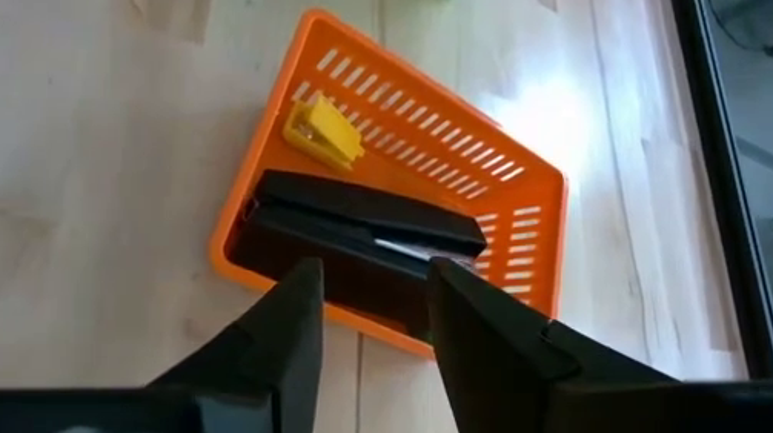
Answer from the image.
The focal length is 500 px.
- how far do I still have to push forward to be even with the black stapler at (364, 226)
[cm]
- 10 cm.
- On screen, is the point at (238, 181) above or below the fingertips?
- Above.
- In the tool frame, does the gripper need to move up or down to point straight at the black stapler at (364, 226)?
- Down.
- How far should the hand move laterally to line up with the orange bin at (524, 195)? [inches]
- Right 3 in.
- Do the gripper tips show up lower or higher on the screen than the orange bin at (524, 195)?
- Lower.
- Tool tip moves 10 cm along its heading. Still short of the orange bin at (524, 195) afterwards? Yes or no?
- Yes.
